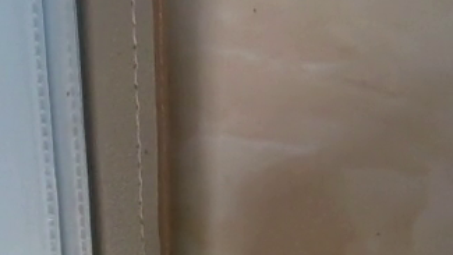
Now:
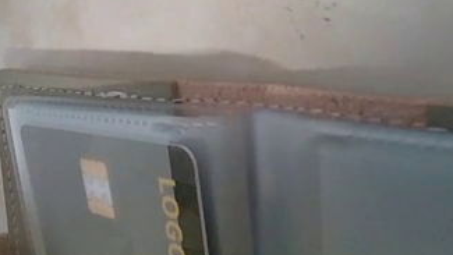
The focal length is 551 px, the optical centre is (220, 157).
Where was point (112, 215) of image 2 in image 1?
out of view
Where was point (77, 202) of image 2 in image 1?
out of view
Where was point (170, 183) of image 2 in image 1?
out of view
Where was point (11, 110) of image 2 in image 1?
out of view
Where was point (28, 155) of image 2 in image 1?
out of view
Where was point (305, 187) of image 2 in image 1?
out of view
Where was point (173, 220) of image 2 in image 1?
out of view
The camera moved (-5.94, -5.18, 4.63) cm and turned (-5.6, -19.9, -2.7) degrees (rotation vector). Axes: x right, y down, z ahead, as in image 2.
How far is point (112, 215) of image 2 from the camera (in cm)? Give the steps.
Same point in image 1: out of view, so can't triangulate
Depth ~ 10.1 cm
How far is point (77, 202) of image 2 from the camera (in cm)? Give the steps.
Same point in image 1: out of view, so can't triangulate
Depth ~ 10.8 cm
